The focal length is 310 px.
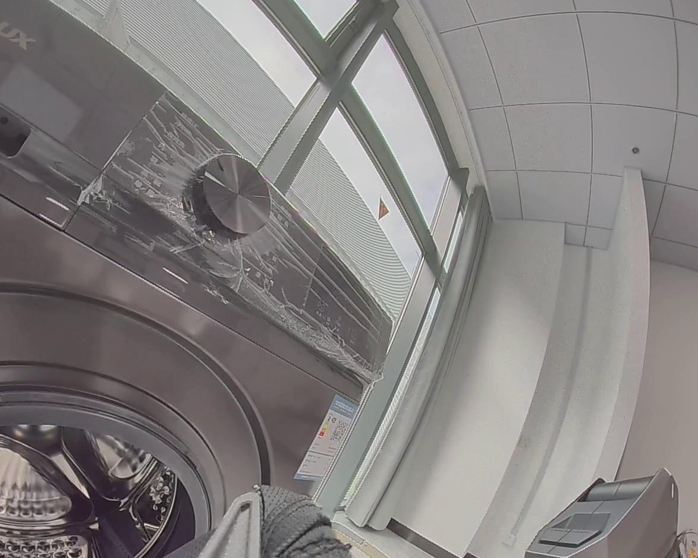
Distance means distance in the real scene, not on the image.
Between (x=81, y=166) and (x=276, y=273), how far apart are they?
0.522 ft

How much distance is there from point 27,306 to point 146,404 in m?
0.11

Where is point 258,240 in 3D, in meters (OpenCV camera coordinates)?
(-0.068, -0.031, 0.231)

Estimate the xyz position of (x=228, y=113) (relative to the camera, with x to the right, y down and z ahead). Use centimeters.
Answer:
(-41.6, -64.5, 105.7)

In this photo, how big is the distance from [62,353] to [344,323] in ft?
0.85

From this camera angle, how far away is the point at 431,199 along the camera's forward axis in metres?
2.41

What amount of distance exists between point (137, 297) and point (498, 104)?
8.105ft

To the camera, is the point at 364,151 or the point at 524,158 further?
the point at 524,158

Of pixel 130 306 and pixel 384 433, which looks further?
pixel 384 433

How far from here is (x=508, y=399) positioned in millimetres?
2140

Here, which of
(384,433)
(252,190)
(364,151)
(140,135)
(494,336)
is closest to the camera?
(140,135)

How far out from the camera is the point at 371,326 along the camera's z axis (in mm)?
379

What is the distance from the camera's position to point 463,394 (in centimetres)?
224.2

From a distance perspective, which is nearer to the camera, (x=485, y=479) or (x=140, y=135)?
(x=140, y=135)

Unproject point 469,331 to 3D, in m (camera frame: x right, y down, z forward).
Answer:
(0.987, 0.396, 2.491)

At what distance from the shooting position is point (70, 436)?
0.30m

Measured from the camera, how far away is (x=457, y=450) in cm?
204.1

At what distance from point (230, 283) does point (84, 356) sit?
113mm

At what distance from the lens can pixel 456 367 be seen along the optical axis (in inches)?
93.11

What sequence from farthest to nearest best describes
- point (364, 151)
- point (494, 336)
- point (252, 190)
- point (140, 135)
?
1. point (494, 336)
2. point (364, 151)
3. point (252, 190)
4. point (140, 135)

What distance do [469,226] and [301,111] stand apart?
1839mm

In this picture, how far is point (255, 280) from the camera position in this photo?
0.746 ft

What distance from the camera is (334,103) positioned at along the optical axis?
50.54 inches
